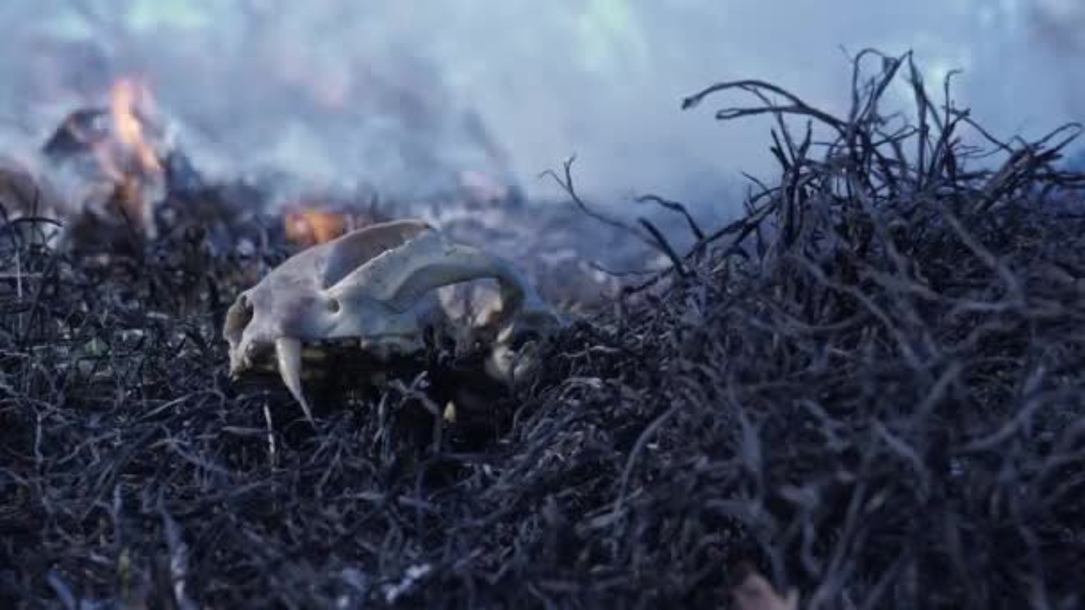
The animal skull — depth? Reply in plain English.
91.2 cm, roughly.
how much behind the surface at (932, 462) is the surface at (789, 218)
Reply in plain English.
It's 15.9 cm deeper.
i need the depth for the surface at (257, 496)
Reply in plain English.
Roughly 83.7 cm.
